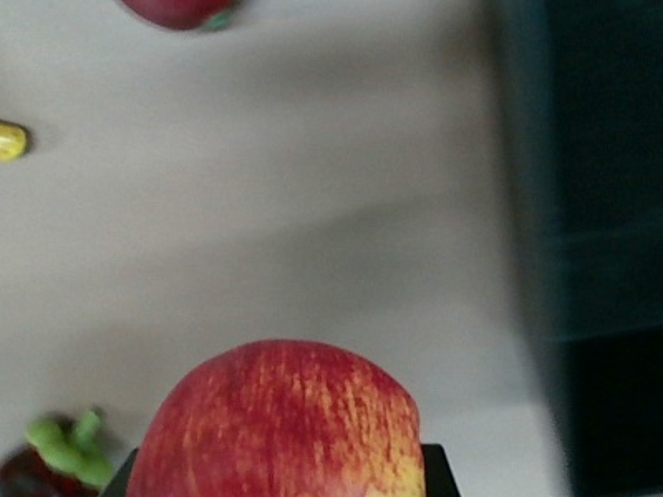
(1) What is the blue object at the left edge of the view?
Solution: The object at the left edge is yellow, not blue.
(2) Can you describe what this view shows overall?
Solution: A red fruit with yellow streaks, which looks like an apple, is held between dark gripper fingers at the bottom of the view. Beneath it is a pale, greyish surface with a few other items partly in view: a dark red item at the top, a small yellow one at the left, and something with a green top in the lower left corner. A large dark object fills the right side.
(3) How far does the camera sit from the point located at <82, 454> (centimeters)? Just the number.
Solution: 34.4
